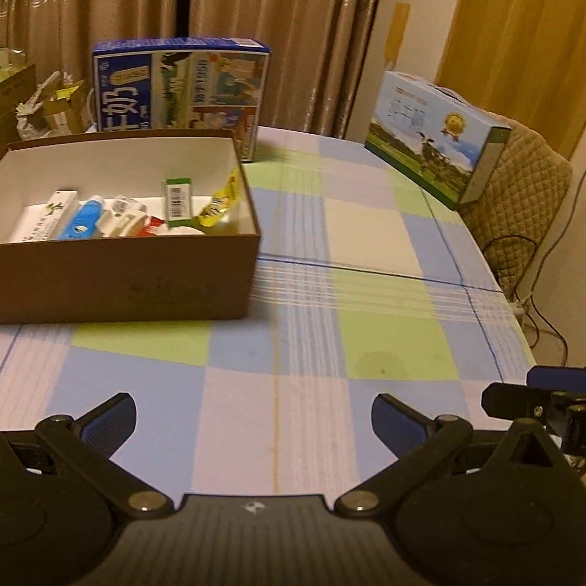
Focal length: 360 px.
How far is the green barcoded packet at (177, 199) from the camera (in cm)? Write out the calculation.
Actual span ~ 5.5 cm
Opposite edges: (177, 178), (179, 226)
Span in the image = sqrt((179 - 177)**2 + (226 - 178)**2) = 48 px
Distance = focal length * actual span / span in the image = 360 * 5.5 / 48 = 41.2 cm
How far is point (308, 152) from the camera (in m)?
0.703
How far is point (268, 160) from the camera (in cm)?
65.4
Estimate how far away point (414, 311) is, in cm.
44.3
